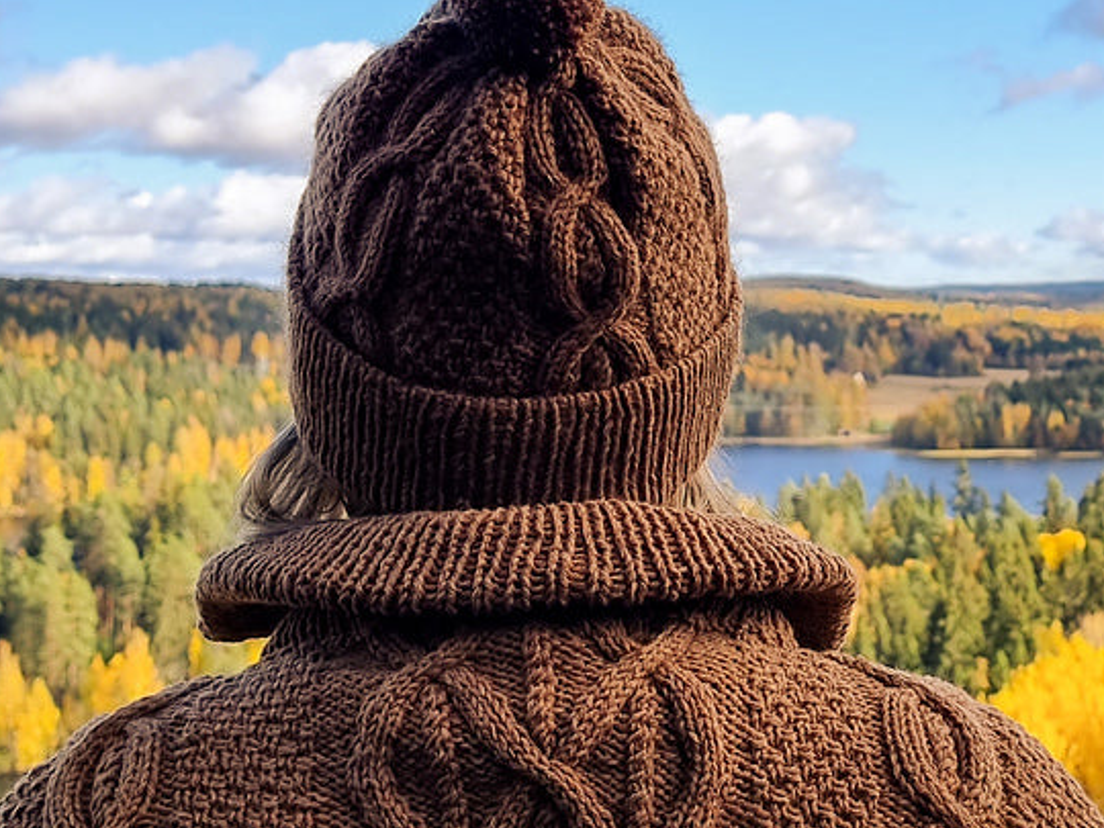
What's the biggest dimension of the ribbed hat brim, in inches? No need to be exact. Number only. 7
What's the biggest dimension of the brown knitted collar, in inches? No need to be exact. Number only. 10
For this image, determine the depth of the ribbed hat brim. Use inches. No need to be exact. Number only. 46
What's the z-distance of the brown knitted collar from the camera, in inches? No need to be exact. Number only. 44
